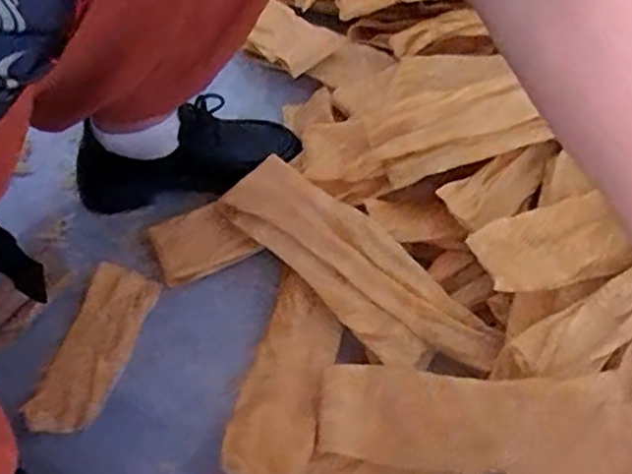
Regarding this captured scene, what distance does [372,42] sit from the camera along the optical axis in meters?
0.804

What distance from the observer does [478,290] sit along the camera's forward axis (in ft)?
2.044

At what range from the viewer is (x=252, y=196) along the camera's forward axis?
2.183 ft

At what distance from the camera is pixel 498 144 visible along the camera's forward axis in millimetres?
624

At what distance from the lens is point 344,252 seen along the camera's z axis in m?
0.631

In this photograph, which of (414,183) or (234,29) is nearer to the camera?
(234,29)

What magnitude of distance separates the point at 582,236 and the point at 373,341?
205 millimetres

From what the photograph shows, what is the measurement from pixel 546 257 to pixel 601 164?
313 mm

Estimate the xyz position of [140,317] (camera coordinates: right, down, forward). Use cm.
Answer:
(-17.6, 8.0, 63.3)

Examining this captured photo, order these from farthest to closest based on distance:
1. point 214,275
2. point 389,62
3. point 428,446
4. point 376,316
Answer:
point 389,62, point 214,275, point 376,316, point 428,446

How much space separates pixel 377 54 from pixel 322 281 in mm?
330

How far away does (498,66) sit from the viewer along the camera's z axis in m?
0.662

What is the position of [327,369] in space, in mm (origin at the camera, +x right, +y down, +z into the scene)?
(10, 119, 577)

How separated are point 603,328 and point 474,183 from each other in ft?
0.583

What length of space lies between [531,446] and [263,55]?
0.569 meters

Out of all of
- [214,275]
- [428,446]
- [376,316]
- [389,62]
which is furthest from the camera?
[389,62]

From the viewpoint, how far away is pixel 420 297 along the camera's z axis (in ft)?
1.980

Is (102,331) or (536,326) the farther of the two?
(102,331)

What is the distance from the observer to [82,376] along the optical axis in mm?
596

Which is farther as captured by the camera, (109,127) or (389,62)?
(389,62)

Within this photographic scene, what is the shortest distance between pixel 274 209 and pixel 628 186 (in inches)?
17.19

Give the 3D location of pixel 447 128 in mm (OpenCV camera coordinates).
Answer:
(132, -109, 642)

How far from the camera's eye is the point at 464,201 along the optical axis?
0.622 meters
